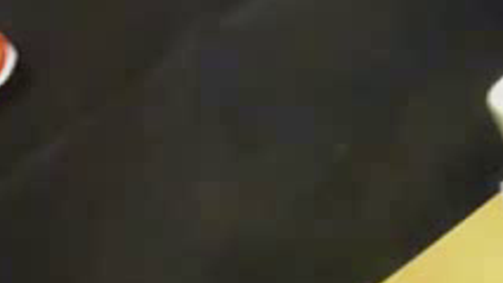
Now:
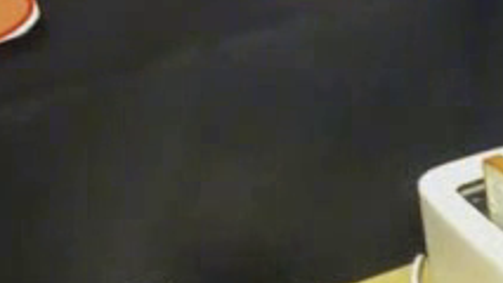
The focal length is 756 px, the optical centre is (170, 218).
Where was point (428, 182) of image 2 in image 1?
[499, 95]
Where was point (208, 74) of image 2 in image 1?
[216, 61]
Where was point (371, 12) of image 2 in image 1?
out of view
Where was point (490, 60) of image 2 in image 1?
out of view
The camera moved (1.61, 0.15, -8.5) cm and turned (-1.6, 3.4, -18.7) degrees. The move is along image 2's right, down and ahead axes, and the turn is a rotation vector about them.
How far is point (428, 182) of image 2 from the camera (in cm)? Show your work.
In image 1: (499, 95)
Lens distortion: too large to triangulate
Depth by eye ≈ 59.1 cm
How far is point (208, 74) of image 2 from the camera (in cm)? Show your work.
In image 1: (216, 61)
Lens distortion: too large to triangulate
Depth by eye ≈ 76.5 cm
